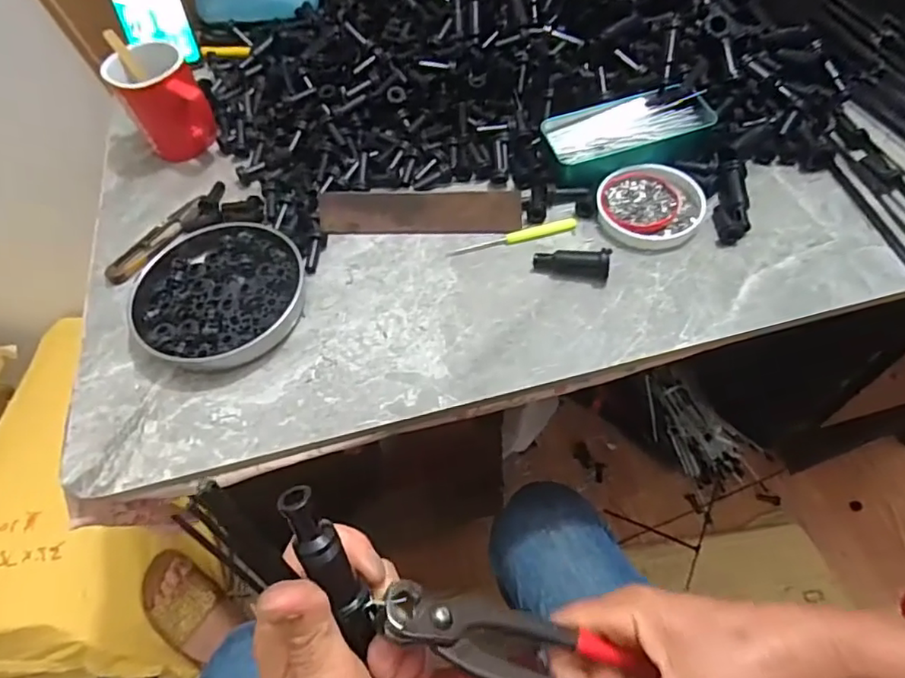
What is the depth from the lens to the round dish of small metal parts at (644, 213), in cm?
49.8
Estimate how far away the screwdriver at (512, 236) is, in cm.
50.6
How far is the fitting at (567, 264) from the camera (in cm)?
47.5
